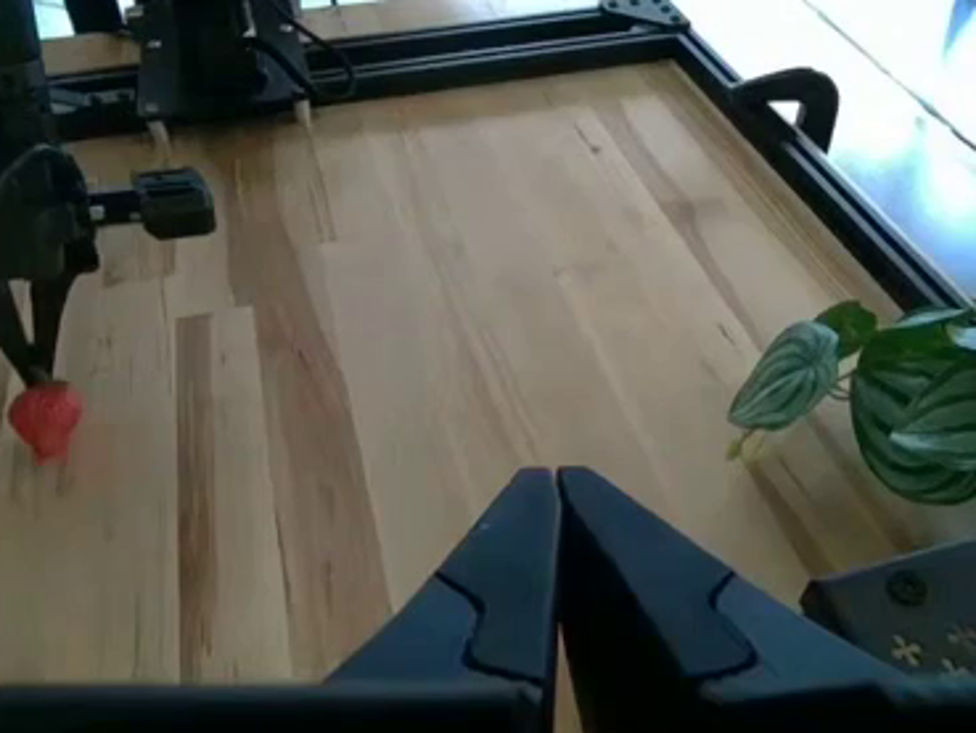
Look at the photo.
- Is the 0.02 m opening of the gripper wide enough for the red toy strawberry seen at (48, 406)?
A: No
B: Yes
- A
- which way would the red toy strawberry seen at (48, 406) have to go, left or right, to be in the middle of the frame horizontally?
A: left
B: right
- B
